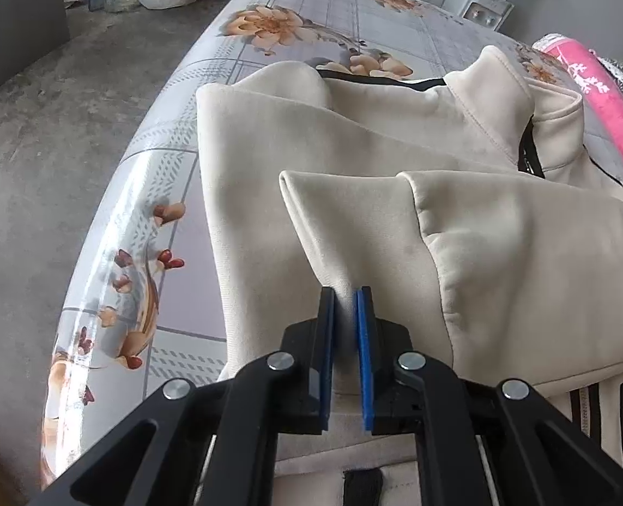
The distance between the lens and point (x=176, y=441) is 6 cm.
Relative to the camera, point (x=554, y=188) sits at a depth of 20 cm.
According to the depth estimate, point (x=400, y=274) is 14 cm from the camera.
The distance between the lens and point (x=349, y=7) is 32 cm.
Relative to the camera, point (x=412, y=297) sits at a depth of 14 cm.
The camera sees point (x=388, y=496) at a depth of 12 cm.
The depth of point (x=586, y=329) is 16 cm.
